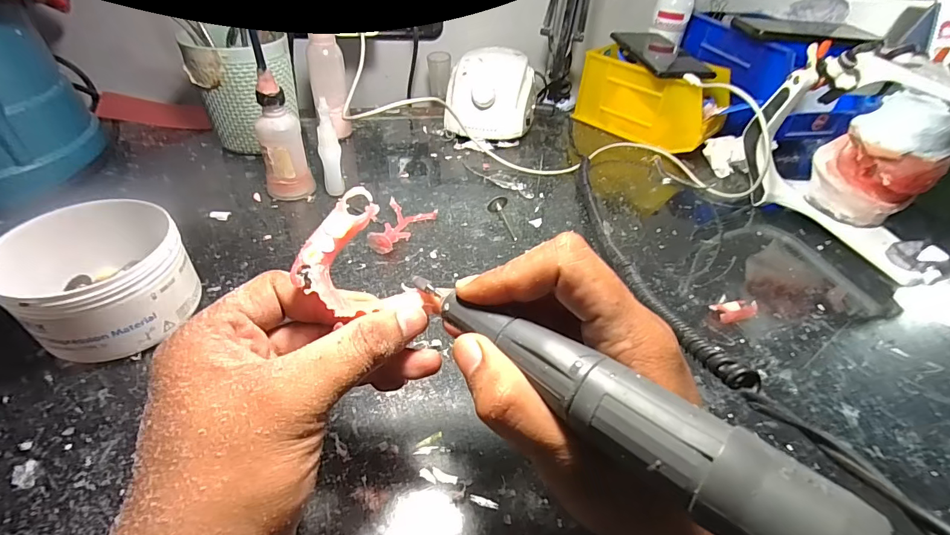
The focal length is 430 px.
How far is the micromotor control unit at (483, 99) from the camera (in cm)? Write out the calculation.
Edge pixels: (489, 46), (489, 140)
True size: about 11.7 cm
Size in the image = 140 - 46 = 94 px
Depth = focal length * true size / size in the image = 430 * 11.7 / 94 = 53.5 cm
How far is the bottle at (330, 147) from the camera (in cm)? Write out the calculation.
Edge pixels: (320, 98), (339, 197)
True size: about 9.3 cm
Size in the image = sqrt((339 - 320)^2 + (197 - 98)^2) = 101 px
Depth = focal length * true size / size in the image = 430 * 9.3 / 101 = 39.6 cm
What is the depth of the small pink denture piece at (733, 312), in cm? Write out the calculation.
Edge pixels: (710, 310), (757, 303)
True size: about 3.6 cm
Size in the image = sqrt((757 - 710)^2 + (310 - 303)^2) = 48 px
Depth = focal length * true size / size in the image = 430 * 3.6 / 48 = 32.2 cm
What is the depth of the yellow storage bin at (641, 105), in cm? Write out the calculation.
Edge pixels: (581, 73), (721, 129)
True size: about 19.3 cm
Size in the image = sqrt((721 - 581)^2 + (129 - 73)^2) = 151 px
Depth = focal length * true size / size in the image = 430 * 19.3 / 151 = 55.0 cm
